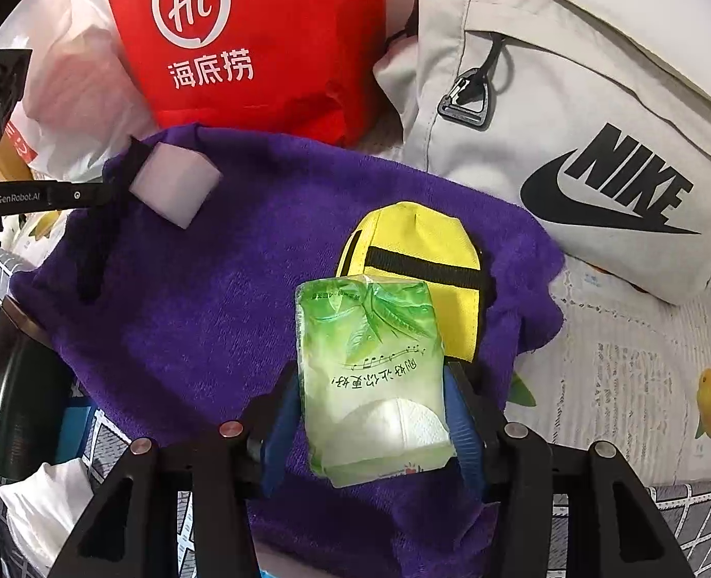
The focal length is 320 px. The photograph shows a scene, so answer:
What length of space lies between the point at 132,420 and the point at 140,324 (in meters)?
0.064

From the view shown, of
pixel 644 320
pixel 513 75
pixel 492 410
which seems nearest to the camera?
pixel 492 410

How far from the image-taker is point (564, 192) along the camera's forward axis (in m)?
0.149

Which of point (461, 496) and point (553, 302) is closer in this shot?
point (461, 496)

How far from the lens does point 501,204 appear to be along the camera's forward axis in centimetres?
16.8

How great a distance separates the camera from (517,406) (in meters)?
0.145

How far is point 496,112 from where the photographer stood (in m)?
0.147

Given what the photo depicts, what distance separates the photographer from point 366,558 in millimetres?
93

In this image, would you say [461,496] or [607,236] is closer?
[461,496]

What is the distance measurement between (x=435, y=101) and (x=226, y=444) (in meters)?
0.202

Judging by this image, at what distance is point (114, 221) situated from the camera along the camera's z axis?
8.14 inches

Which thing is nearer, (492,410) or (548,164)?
(492,410)

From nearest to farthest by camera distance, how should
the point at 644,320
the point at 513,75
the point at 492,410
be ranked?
the point at 492,410
the point at 513,75
the point at 644,320

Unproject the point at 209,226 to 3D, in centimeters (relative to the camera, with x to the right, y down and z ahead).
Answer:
(-10.6, -4.5, 21.0)

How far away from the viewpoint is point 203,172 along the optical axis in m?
0.193

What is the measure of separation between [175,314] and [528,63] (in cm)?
25.9

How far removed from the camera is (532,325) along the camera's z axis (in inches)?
5.20

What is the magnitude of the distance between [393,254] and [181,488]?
0.139 meters

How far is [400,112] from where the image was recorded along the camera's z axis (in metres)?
0.217

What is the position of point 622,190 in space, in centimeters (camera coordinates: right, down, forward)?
(15.6, -5.9, 13.0)

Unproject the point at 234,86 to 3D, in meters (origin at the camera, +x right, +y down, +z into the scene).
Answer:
(-0.097, -0.157, 0.198)

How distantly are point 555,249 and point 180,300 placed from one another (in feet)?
0.790

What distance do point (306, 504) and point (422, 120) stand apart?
22.1 cm
